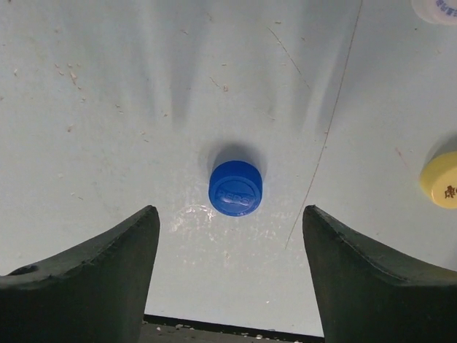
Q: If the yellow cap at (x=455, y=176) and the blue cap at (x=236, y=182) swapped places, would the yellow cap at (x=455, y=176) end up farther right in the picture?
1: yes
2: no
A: 2
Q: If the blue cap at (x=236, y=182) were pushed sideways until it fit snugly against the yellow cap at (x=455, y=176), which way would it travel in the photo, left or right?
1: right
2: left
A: 1
